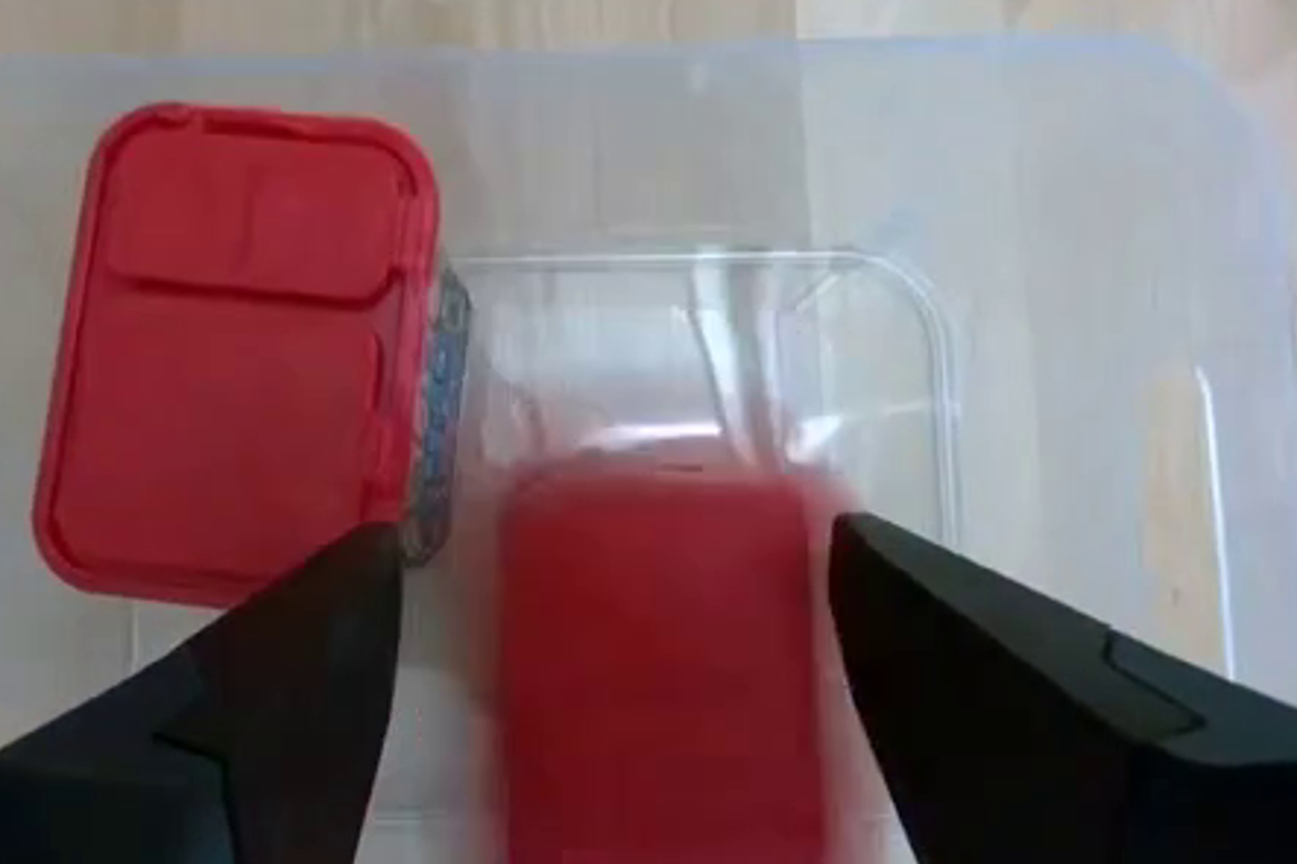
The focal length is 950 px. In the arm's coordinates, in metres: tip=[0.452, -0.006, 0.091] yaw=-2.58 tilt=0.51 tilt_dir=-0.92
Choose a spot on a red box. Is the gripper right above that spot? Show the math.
Red box: at (668, 672)
Spot straight below the gripper: (605, 554)
Offset right in the image ≈ 0.008 m
Offset up in the image ≈ -0.014 m
Image right, in the arm's axes = (cos(yaw), sin(yaw)) = (cos(-2.58), sin(-2.58)) = (-0.846, -0.533)
Image up, in the arm's axes = (-sin(yaw), cos(yaw)) = (0.533, -0.846)
Move = offset right × image right + offset up × image up = 0.008 × (-0.846, -0.533) + (-0.014) × (0.533, -0.846) = (-0.014, 0.008) m
Goal = tip + move = (0.452, -0.006) + (-0.014, 0.008) = (0.438, 0.002) m
Distance to move = √((-0.014)² + 0.008²) = 0.016 m
Lined up (within 0.02 m)? 0.016 < 0.02, so yes
